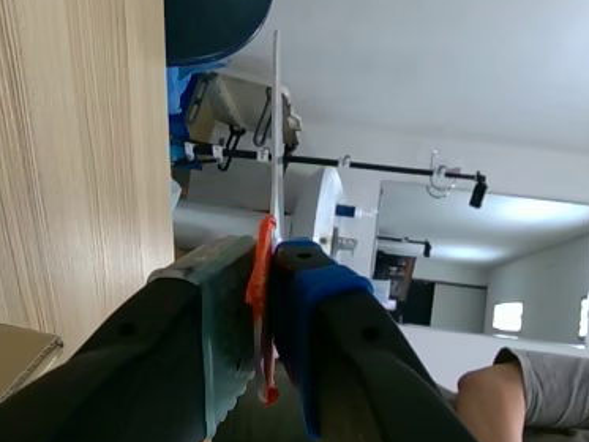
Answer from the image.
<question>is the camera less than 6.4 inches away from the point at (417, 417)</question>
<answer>yes</answer>
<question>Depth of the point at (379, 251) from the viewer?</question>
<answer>~106.8 inches</answer>
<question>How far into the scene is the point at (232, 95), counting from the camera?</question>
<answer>~86.1 inches</answer>
